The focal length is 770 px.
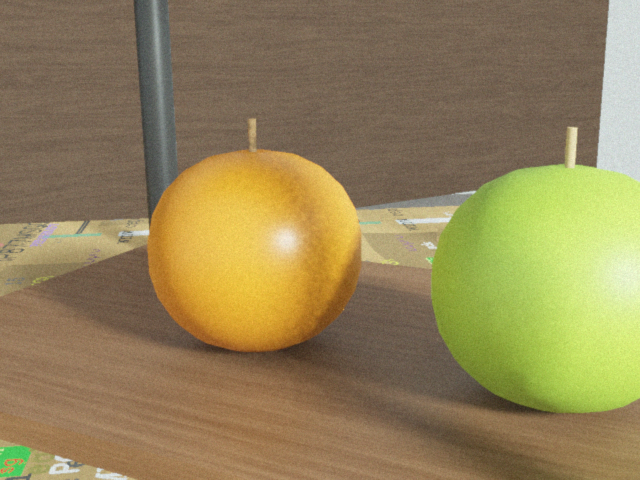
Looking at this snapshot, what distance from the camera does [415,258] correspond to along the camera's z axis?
384 millimetres

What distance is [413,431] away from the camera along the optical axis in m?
0.19

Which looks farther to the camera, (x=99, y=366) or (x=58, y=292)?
(x=58, y=292)

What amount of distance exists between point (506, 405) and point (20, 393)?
0.447ft

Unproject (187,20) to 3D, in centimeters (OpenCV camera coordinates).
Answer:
(-64.3, -106.6, 372.9)

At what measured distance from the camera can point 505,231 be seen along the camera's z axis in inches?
7.15

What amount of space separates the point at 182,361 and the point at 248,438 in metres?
0.06

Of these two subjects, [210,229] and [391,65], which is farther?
[391,65]

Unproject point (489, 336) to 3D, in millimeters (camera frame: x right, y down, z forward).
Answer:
(40, 23, 183)

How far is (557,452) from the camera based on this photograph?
0.602 ft

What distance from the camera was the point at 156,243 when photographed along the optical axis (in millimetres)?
228

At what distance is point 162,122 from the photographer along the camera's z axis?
37.6 cm

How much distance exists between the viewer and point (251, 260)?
0.21 m

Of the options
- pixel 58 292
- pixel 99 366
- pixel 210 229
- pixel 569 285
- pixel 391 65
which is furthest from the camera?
pixel 391 65

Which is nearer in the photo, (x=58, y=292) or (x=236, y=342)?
(x=236, y=342)

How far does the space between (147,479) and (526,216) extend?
0.11 metres

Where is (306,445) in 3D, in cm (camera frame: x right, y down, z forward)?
(-0.3, 5.0, 18.8)

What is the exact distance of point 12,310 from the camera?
289 mm

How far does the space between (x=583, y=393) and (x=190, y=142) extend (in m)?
3.79

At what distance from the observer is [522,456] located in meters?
0.18

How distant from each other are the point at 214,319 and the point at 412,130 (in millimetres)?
4466

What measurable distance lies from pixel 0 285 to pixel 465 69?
15.154 feet

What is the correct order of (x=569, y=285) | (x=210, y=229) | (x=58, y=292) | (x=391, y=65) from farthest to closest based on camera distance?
(x=391, y=65)
(x=58, y=292)
(x=210, y=229)
(x=569, y=285)
